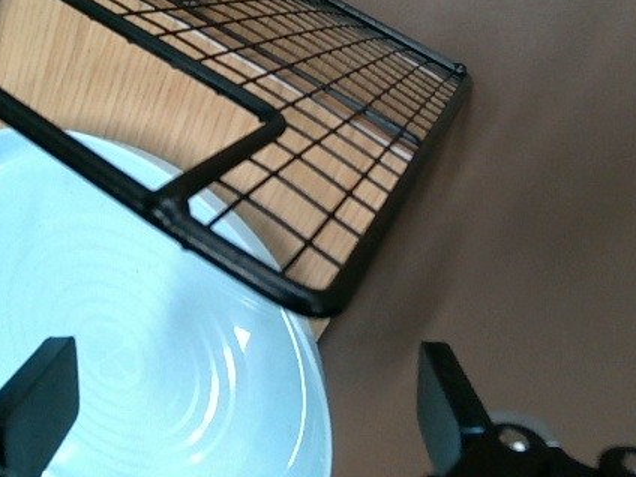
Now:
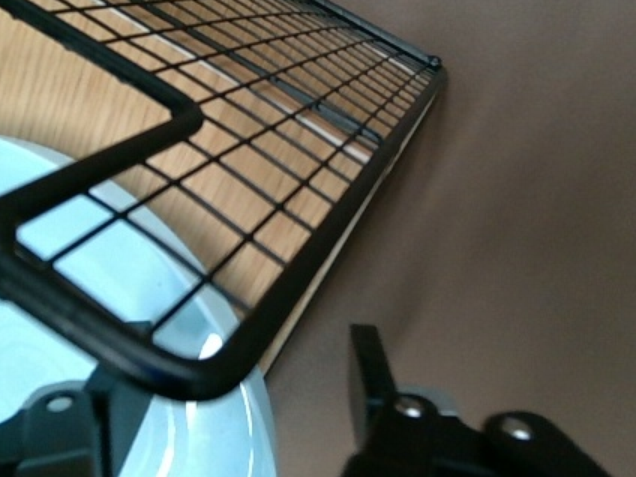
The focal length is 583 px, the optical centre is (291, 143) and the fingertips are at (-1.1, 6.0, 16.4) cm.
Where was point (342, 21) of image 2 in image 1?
[376, 32]
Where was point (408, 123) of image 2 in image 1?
[441, 126]
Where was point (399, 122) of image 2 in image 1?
[433, 125]
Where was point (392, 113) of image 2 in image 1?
[426, 117]
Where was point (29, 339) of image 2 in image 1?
[106, 312]
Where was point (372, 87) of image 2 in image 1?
[408, 94]
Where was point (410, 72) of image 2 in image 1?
[438, 79]
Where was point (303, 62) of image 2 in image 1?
[349, 73]
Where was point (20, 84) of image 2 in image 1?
[107, 92]
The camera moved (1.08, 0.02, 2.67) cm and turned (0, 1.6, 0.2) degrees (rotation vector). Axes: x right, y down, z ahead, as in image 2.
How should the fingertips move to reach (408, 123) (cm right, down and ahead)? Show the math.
In image 1: (441, 126)
Lens distortion: small
Without the rotation = (441, 126) rotated by (0, -1.6, -0.2) degrees = (424, 126)
Disparity in x = 424 - 408 = 16 px
Pixels from centre = 424 - 291 = 133 px
Depth = (focal length × move right - pixels from centre × move ahead) / disparity = (583 × 1.08 - 133 × 2.67) / 16 = (629.64 - 355.11) / 16 = 274.53 / 16 = 17.2 cm
Right of the camera = (x - centre x) × depth / focal length = (408 - 291) × 17.2 / 583 = 3.5 cm
Down from the camera = (y - centre y) × depth / focal length = (123 - 143) × 17.2 / 583 = -0.6 cm
Offset = (right, down, depth) - fingertips = (3.5, -0.6, 17.2) - (-1.1, 6.0, 16.4) = (4.6, -6.6, 0.8) cm
Would closing now pinch that exact spot? no
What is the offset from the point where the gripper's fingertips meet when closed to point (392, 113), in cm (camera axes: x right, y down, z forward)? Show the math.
In image 1: (426, 117)
Lens distortion: small
Without the rotation = (426, 117) rotated by (0, -1.6, -0.2) degrees = (409, 117)
Disparity in x = 409 - 392 = 17 px
Pixels from centre = 409 - 291 = 118 px
Depth = (focal length × move right - pixels from centre × move ahead) / disparity = (583 × 1.08 - 118 × 2.67) / 17 = (629.64 - 315.06) / 17 = 314.58 / 17 = 18.5 cm
Right of the camera = (x - centre x) × depth / focal length = (392 - 291) × 18.5 / 583 = 3.2 cm
Down from the camera = (y - centre y) × depth / focal length = (113 - 143) × 18.5 / 583 = -1.0 cm
Offset = (right, down, depth) - fingertips = (3.2, -1.0, 18.5) - (-1.1, 6.0, 16.4) = (4.3, -7.0, 2.1) cm
Would closing now pinch that exact spot? no
